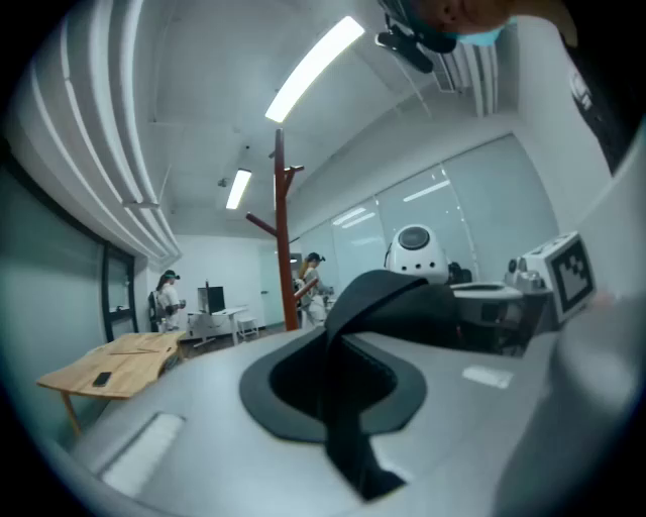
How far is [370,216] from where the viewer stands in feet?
8.47

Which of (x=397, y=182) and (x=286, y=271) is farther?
(x=397, y=182)

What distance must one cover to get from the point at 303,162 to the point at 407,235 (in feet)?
9.45

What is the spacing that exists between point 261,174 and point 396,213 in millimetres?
2843

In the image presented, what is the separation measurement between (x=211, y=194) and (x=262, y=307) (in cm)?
328.8

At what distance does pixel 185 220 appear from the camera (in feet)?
10.39

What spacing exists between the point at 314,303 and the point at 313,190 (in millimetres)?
2843

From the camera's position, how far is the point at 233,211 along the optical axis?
4.07 meters

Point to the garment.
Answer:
(347, 404)

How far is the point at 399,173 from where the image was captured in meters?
2.15

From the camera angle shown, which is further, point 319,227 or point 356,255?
point 319,227

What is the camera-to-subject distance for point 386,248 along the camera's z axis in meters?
2.38

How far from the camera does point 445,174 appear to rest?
1.63 metres

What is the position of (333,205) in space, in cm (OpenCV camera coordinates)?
(21.2, -109.5, 322.9)

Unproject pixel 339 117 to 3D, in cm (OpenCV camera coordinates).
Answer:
(25.4, -223.2, 196.0)

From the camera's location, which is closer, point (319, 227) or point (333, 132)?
point (333, 132)

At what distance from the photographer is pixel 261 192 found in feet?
11.89

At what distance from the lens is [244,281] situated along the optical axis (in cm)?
388.8
